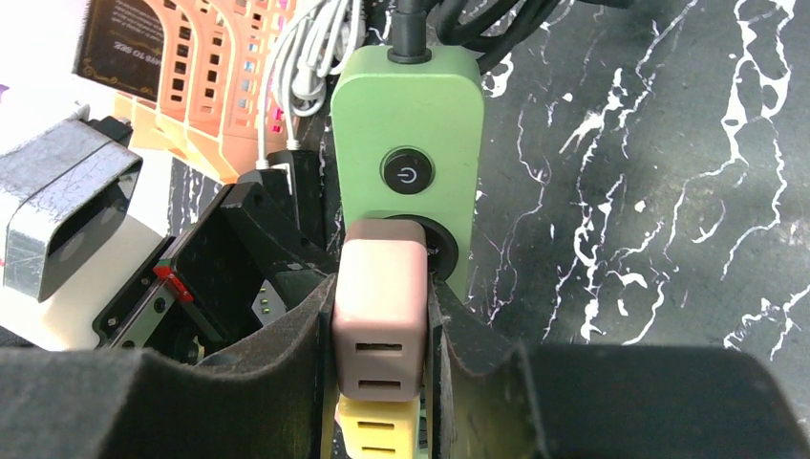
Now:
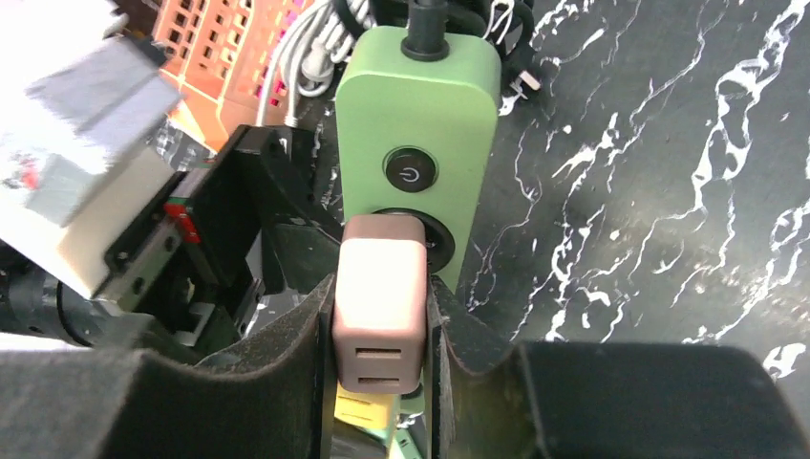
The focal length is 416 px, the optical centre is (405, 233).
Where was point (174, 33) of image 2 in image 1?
[177, 82]
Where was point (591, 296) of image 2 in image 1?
[625, 280]
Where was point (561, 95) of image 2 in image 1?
[555, 61]
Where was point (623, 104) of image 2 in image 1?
[626, 56]
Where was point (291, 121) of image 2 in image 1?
[293, 144]
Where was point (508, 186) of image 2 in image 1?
[514, 172]
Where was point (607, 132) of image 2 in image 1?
[612, 91]
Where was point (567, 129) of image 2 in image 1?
[568, 97]
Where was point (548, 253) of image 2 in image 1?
[569, 238]
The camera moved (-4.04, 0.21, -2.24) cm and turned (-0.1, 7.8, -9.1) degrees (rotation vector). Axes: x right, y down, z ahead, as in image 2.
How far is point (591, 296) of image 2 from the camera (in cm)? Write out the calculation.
Same point in image 1: (625, 280)
Lens distortion: small
Corrected for the turn = (625, 280) rotated by (0.1, -7.8, 9.1) degrees = (548, 304)
Shift in x = 548 - 591 = -43 px
Pixels from centre = 548 - 405 = 143 px
Depth = (focal length * move right - pixels from centre * move ahead) / shift = (416 * (-4.04) - 143 * (-2.24)) / (-43) = (-1680.64 - (-320.32)) / (-43) = -1360.32 / (-43) = 31.6 cm
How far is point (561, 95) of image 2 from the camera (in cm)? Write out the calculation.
Same point in image 1: (555, 61)
Lens distortion: small
Corrected for the turn = (555, 61) rotated by (0.1, -7.8, 9.1) degrees = (518, 88)
Shift in x = 518 - 561 = -43 px
Pixels from centre = 518 - 405 = 113 px
Depth = (focal length * move right - pixels from centre * move ahead) / shift = (416 * (-4.04) - 113 * (-2.24)) / (-43) = (-1680.64 - (-253.12)) / (-43) = -1427.52 / (-43) = 33.2 cm
